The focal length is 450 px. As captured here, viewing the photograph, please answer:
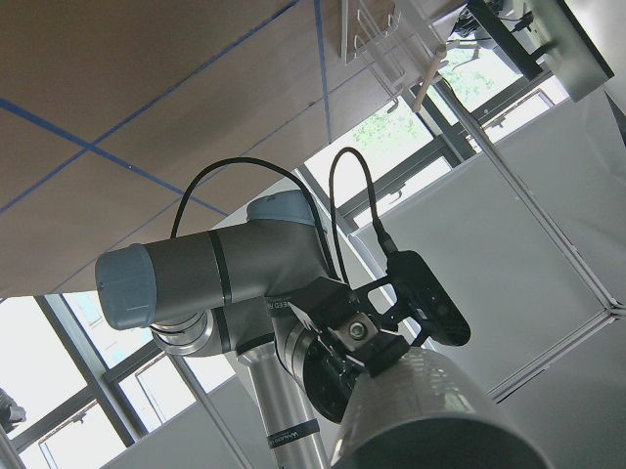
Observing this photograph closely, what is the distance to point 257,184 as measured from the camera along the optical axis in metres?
1.338

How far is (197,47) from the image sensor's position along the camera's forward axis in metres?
0.603

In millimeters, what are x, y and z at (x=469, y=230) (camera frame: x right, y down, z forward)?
(869, -39, 2529)

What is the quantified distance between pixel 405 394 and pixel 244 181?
43.01 inches

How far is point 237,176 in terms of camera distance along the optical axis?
1158mm

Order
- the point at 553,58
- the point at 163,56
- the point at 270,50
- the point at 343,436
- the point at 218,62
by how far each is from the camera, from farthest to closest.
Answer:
1. the point at 553,58
2. the point at 270,50
3. the point at 218,62
4. the point at 163,56
5. the point at 343,436

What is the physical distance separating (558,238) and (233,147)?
0.996 meters

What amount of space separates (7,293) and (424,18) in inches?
36.60

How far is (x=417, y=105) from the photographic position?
88.4 cm

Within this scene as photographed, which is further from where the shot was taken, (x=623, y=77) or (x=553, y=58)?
(x=623, y=77)

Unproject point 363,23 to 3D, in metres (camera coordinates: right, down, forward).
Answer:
(0.092, -0.394, 0.838)

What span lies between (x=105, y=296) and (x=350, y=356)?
0.267m

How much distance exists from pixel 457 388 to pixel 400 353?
46 millimetres

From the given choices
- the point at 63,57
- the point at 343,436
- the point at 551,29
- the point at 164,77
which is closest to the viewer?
the point at 343,436

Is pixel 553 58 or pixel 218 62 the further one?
pixel 553 58

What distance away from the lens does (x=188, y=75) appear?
0.647m

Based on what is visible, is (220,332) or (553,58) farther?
(553,58)

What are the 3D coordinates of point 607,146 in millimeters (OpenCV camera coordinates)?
(1723, -534, 2654)

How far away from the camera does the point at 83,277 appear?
111.3cm

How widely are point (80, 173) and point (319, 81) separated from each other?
19.95 inches

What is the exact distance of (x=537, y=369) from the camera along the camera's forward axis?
1.373 metres

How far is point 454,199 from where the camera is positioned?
253.9 centimetres

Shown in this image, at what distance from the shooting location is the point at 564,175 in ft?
8.674
